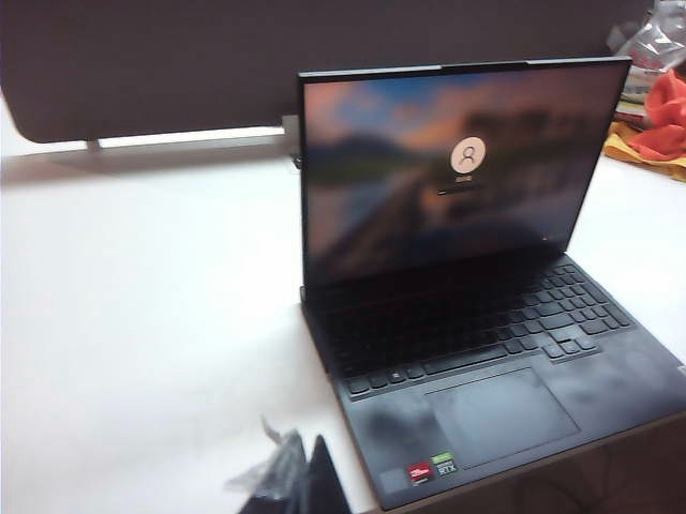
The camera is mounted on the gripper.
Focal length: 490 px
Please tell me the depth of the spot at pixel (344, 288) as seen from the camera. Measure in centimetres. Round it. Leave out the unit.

55

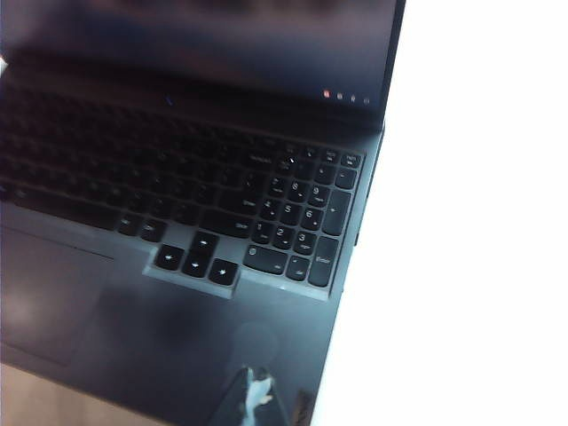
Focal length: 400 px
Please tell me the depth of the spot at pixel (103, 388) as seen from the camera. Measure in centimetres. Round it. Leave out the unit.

26

